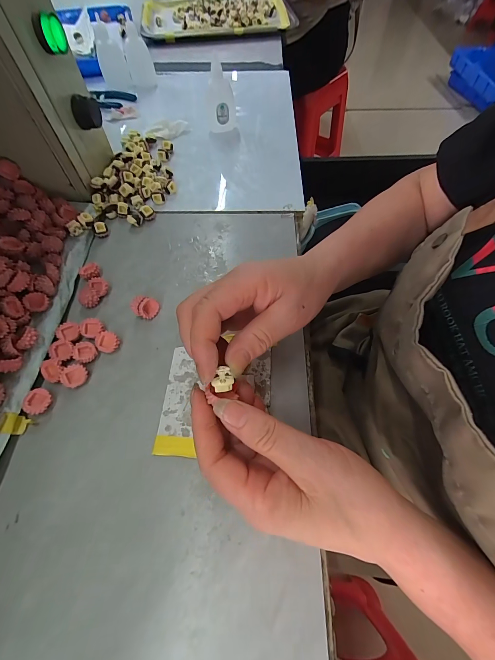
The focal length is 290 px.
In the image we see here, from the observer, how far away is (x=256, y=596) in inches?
7.34

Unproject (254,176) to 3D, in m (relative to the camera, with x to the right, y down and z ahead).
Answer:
(0.010, -0.213, 0.401)

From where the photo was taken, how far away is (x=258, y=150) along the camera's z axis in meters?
0.433

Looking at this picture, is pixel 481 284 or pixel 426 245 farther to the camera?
pixel 426 245

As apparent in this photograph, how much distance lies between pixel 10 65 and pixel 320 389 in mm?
410

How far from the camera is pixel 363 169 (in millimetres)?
778

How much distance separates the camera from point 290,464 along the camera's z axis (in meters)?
0.161

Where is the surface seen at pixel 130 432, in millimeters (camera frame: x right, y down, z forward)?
(-95, 83, 236)

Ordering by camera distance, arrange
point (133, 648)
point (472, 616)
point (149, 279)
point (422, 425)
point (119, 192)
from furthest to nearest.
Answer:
point (119, 192) → point (149, 279) → point (422, 425) → point (133, 648) → point (472, 616)

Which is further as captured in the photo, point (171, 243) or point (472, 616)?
point (171, 243)

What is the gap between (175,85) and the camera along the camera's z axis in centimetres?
53.9

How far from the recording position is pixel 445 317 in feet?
0.710

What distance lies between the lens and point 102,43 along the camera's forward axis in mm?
469

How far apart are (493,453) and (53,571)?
0.273 m

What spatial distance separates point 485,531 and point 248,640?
153 millimetres

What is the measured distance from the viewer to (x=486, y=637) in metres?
0.152

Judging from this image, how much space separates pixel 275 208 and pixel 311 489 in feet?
1.035

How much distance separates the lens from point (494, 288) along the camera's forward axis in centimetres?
19.0

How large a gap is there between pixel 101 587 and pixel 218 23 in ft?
3.133

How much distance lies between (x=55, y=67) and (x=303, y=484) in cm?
42.8

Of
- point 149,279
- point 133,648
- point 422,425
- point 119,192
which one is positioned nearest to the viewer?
point 133,648

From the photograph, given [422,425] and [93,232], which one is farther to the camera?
[93,232]

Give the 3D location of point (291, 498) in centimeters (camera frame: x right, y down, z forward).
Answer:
(2.4, 9.1, 15.6)
